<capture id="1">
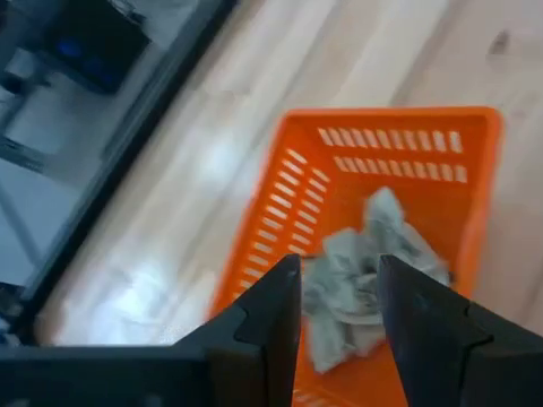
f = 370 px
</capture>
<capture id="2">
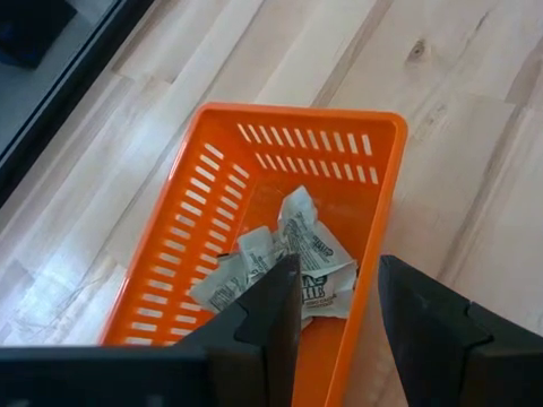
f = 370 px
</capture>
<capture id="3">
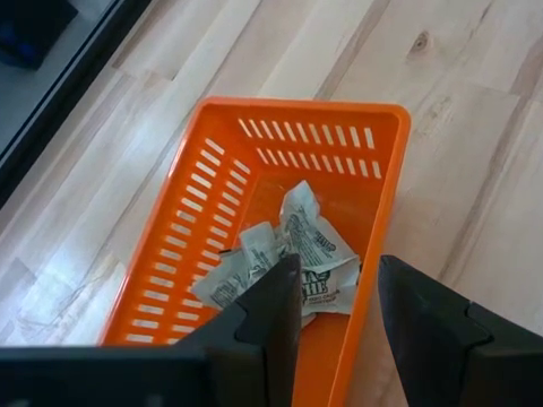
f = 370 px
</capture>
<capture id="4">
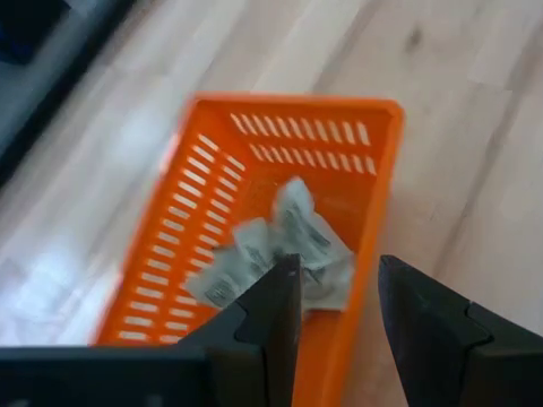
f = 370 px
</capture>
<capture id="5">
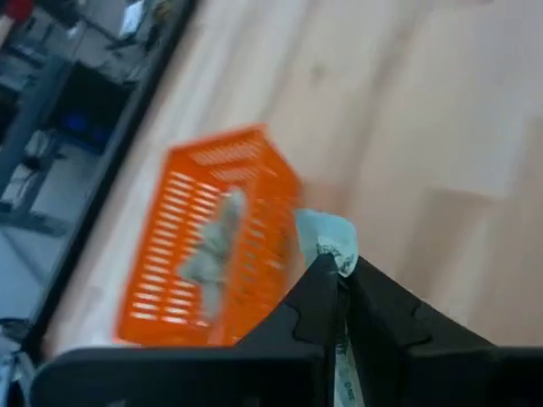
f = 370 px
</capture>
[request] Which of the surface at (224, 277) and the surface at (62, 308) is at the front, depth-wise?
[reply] Pretty sure it's the surface at (224, 277).
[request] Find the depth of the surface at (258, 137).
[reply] That's 9.1 in.
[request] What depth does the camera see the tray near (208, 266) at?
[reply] Approximately 11.2 in.
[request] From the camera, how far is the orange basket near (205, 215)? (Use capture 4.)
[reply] Looks like 8.2 in.
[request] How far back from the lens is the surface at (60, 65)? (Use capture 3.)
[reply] It's roughly 81.4 in from the lens.
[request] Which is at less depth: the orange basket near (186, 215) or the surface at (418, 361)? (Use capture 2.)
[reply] The surface at (418, 361).
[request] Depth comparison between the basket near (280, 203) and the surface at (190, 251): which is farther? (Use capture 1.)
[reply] Probably the surface at (190, 251).
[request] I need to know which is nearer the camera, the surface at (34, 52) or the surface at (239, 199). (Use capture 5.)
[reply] Pretty sure it's the surface at (239, 199).
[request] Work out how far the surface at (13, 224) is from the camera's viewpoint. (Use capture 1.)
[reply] Somewhere near 96.1 in.
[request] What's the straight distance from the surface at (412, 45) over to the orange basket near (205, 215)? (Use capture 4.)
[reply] It comes to 6.4 in.
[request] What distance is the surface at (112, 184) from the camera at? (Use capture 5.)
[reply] About 19.3 in.
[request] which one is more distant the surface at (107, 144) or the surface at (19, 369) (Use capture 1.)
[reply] The surface at (107, 144), it's more distant.
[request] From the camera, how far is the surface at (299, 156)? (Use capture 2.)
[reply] 7.9 in, roughly.
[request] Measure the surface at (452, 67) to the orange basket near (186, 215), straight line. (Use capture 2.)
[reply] Just about 6.9 in.
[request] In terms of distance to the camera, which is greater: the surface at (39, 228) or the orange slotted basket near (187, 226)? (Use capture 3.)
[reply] It's the surface at (39, 228).
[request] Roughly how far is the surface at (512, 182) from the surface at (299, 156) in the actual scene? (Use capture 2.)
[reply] Around 4.3 in.
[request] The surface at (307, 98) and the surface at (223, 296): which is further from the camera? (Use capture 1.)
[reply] The more distant is the surface at (307, 98).
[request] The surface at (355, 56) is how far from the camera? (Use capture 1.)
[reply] Its depth is about 10.6 in.
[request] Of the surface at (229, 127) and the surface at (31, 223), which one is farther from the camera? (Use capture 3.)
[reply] It's the surface at (31, 223).
